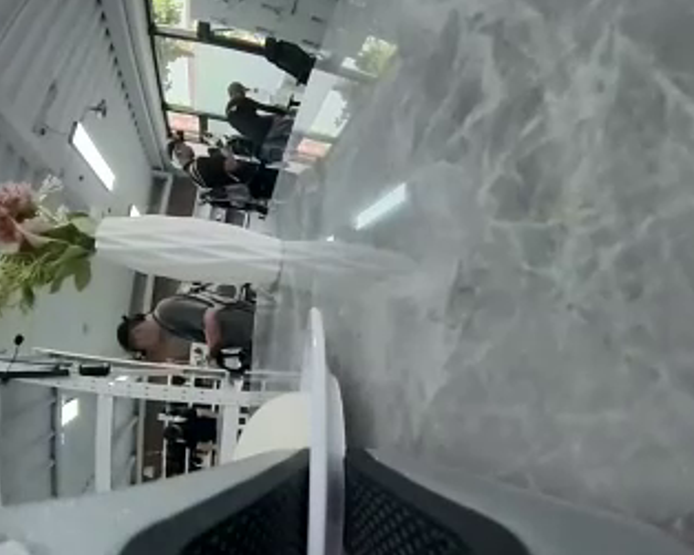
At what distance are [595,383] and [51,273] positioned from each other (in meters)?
0.432

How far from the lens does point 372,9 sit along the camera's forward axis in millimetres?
194

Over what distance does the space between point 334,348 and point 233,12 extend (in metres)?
3.364

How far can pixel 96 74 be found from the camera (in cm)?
278.9

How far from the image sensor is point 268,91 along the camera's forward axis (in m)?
4.102

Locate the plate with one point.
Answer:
(326,383)

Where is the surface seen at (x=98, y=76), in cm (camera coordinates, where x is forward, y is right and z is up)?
(284.6, -271.0, 224.7)

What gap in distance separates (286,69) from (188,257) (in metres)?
3.756

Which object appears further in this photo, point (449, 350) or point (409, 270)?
point (409, 270)

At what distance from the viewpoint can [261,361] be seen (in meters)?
0.444

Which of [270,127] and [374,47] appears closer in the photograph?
[374,47]

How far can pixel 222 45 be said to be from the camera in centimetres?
345.4

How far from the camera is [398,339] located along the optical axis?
0.122 metres

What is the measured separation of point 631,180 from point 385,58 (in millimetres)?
155

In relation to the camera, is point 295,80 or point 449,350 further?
point 295,80

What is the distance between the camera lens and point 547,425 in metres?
0.061

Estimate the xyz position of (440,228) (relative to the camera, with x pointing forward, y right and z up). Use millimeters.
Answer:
(106, 31, 16)

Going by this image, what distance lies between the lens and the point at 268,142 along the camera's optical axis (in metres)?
3.556
